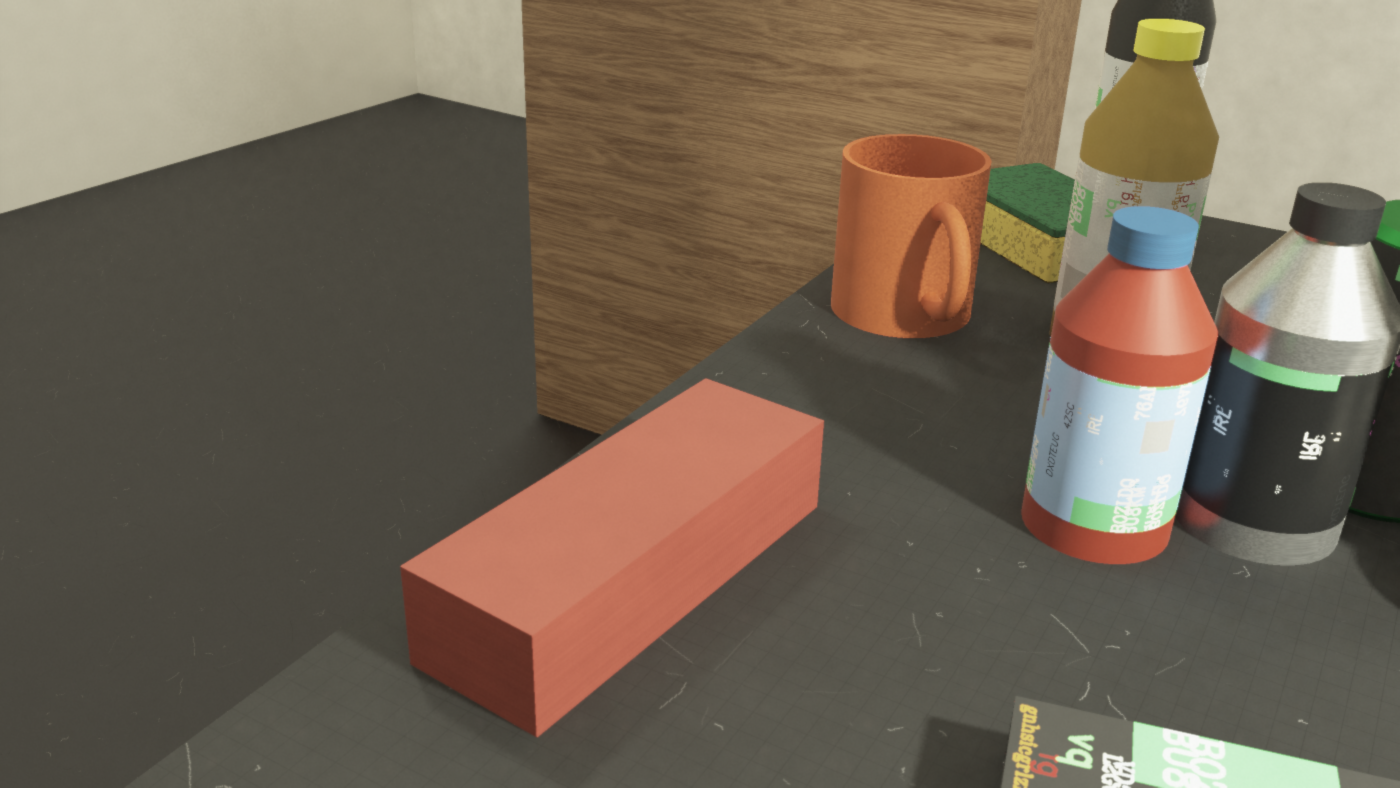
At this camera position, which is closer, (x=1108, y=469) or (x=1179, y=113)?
(x=1108, y=469)

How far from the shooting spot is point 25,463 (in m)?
2.034

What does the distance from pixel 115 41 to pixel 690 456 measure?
10.140ft

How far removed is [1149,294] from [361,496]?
1.664 metres

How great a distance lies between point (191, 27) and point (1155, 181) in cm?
315.6

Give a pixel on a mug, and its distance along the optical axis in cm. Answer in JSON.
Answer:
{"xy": [908, 234], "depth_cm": 66.1}

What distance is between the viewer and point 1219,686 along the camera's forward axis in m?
0.447

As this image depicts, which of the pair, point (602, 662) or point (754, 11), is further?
point (754, 11)

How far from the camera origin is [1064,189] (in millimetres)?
802

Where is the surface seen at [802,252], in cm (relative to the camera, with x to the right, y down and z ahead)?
(14.4, -19.8, 181.0)

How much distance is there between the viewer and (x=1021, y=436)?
59.8 centimetres

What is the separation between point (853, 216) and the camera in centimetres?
67.6

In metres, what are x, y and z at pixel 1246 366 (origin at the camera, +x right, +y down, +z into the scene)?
(0.206, -0.010, 0.487)

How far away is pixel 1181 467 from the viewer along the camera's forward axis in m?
0.499

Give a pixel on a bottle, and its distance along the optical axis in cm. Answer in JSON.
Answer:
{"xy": [1294, 385], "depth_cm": 47.7}

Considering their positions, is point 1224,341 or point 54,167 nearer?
point 1224,341

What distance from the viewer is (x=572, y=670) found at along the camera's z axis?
0.422m

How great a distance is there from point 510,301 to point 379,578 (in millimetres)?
946

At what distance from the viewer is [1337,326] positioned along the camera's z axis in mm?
466
